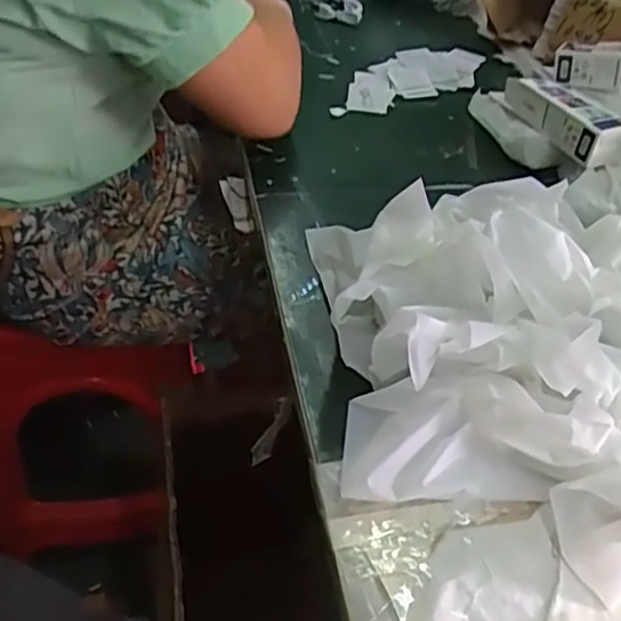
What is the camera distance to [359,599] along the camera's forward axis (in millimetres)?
390

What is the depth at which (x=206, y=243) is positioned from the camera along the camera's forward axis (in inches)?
33.50

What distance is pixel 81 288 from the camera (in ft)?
2.614

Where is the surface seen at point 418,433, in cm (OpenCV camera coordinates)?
(6.5, 7.4, 43.5)

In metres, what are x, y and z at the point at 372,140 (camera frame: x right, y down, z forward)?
(0.070, -0.190, 0.800)

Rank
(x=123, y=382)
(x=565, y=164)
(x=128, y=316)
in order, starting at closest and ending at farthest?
(x=565, y=164)
(x=128, y=316)
(x=123, y=382)

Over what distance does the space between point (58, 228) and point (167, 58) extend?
0.230 metres

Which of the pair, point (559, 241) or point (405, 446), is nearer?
point (405, 446)

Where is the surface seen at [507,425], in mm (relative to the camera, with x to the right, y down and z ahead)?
(118, 68, 427)

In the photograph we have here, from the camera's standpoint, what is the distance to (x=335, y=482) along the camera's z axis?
440 mm

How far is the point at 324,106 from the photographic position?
819 millimetres

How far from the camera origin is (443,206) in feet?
2.008

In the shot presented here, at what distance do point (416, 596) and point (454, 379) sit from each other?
0.468 ft

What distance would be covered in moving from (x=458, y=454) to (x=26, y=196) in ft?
1.695

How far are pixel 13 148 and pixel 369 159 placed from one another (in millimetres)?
356

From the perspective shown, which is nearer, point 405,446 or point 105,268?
point 405,446

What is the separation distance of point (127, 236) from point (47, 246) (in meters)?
0.088

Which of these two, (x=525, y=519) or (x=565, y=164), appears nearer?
(x=525, y=519)

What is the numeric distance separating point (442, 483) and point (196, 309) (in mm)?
485

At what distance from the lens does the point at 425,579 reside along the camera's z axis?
401 mm

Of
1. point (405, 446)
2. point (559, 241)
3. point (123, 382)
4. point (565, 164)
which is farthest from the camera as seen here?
point (123, 382)

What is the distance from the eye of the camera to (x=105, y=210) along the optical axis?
0.795 m

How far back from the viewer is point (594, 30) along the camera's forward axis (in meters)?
0.907
